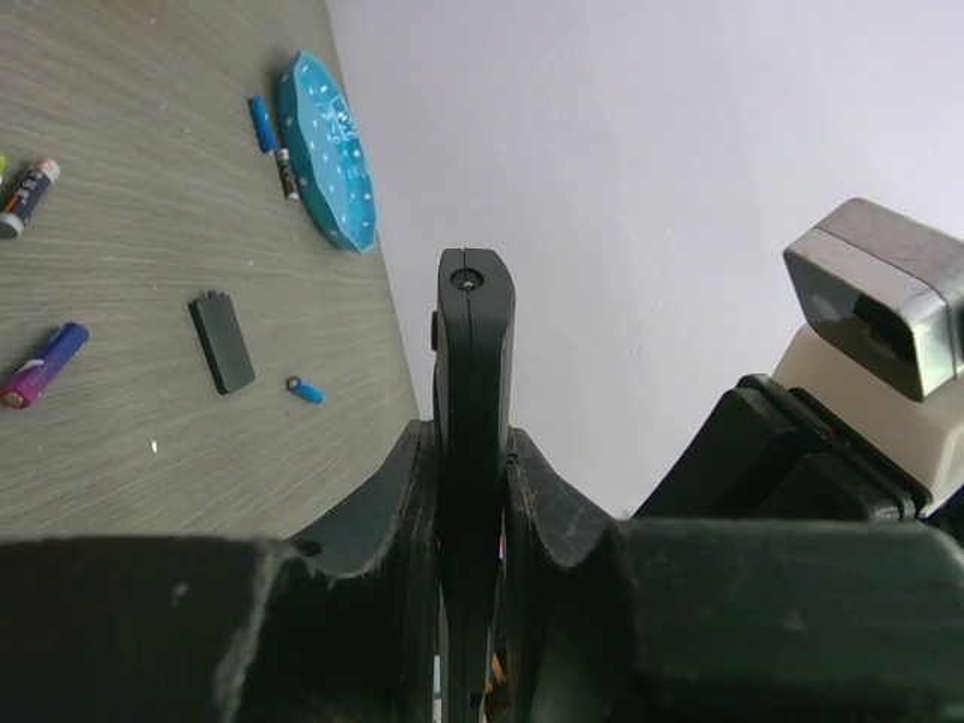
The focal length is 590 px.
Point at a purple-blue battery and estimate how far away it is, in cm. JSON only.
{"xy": [41, 369], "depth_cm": 21.4}
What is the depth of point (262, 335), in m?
0.41
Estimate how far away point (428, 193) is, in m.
0.80
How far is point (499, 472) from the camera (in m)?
0.11
